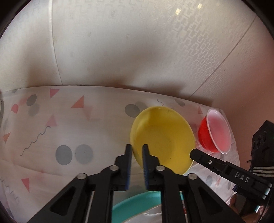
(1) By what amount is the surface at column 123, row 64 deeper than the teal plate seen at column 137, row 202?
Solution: 65mm, approximately.
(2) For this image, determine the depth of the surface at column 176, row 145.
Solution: The depth is 174mm.
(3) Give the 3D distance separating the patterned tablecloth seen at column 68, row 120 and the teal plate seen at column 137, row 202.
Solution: I'd say 173mm.
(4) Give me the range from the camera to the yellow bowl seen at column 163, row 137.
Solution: Roughly 180mm from the viewpoint.
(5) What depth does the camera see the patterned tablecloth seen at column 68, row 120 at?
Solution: The camera is 155mm from the patterned tablecloth seen at column 68, row 120.
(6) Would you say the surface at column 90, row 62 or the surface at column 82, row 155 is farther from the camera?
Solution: The surface at column 90, row 62.
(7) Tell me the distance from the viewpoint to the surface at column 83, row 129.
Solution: Estimated at 157mm.
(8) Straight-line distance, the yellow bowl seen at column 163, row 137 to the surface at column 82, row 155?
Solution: 137mm or so.
